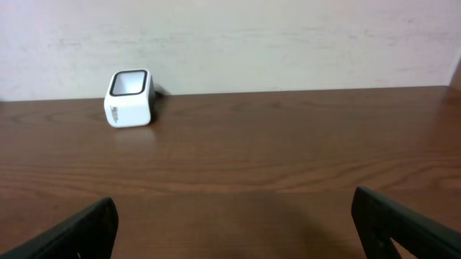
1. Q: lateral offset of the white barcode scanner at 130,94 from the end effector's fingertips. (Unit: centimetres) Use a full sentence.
Laterally, the white barcode scanner at 130,94 lies away from the gripper tips by 19.8 centimetres left.
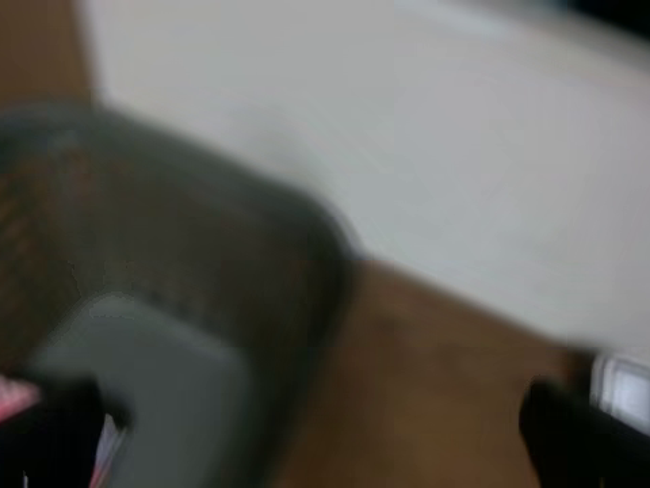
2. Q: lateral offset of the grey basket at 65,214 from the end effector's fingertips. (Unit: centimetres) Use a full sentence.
Laterally, the grey basket at 65,214 lies away from the gripper tips by 24.2 centimetres left.
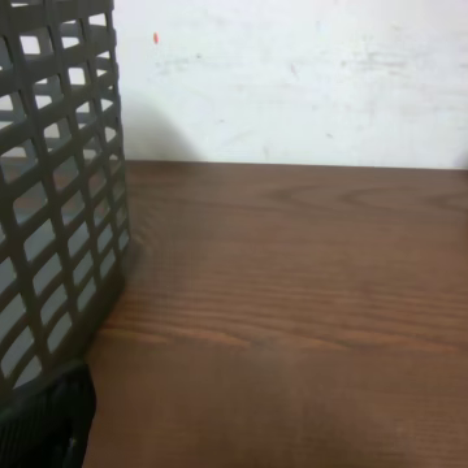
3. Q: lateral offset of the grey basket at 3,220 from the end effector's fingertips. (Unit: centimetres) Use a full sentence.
Laterally, the grey basket at 3,220 lies away from the gripper tips by 13.1 centimetres left.
